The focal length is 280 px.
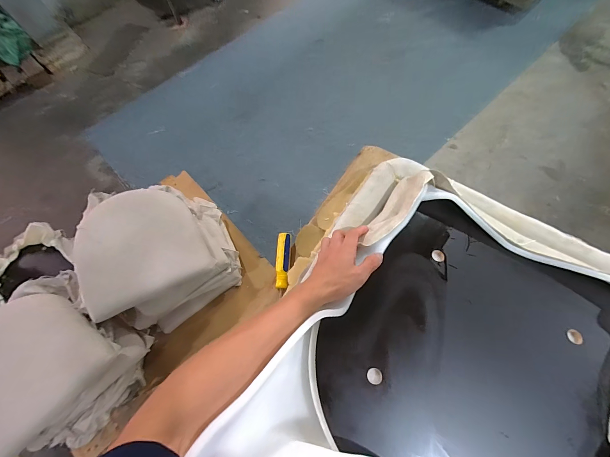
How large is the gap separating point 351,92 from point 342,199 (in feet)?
6.678

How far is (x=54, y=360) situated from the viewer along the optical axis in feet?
3.486

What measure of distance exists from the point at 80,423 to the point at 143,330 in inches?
14.41

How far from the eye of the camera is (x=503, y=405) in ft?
1.238

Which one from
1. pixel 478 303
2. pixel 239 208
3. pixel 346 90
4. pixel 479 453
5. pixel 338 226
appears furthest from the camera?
pixel 346 90

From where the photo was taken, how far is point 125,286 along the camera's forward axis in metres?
1.043

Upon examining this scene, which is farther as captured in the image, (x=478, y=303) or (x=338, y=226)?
(x=338, y=226)

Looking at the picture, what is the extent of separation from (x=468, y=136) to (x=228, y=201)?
69.96 inches

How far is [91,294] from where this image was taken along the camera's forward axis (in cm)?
100.9

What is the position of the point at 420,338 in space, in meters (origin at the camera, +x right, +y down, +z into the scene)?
(0.166, 0.158, 0.404)

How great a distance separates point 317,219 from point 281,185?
1.223m

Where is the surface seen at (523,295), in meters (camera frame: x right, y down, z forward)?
(0.333, 0.102, 0.426)

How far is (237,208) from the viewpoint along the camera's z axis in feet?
5.895

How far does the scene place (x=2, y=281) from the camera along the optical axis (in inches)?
51.55

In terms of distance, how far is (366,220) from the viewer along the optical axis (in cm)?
53.1

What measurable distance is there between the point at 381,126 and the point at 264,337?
2363 mm

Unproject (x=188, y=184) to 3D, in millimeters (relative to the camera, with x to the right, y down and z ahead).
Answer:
(-706, -270, 1699)

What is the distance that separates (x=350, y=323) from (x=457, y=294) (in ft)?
0.589

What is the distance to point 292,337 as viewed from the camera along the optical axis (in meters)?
0.346

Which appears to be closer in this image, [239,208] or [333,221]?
[333,221]

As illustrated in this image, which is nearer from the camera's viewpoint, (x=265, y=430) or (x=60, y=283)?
(x=265, y=430)

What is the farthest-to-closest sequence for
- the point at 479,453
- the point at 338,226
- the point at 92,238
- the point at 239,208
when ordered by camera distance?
the point at 239,208
the point at 92,238
the point at 338,226
the point at 479,453

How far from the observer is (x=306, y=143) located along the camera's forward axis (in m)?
1.948
